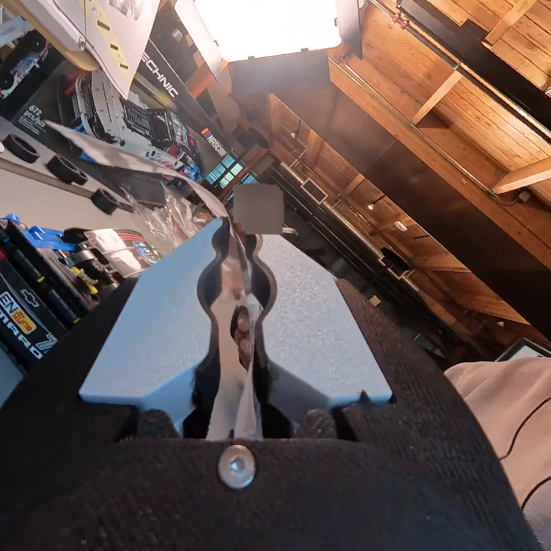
(1) what's the real distance the spot at (492, 72) to the spot at (425, 134)
[m]
Solution: 1.41 m
(2) Guess how far the spot at (374, 32) is from the lens. [m]
Solution: 3.55 m
(3) Who's closer to the camera, the spot at (144, 254) or the spot at (99, 227)?
Solution: the spot at (144, 254)
(4) The spot at (492, 72) is less than 6 m from camera, true? Reply YES or NO.
Solution: YES
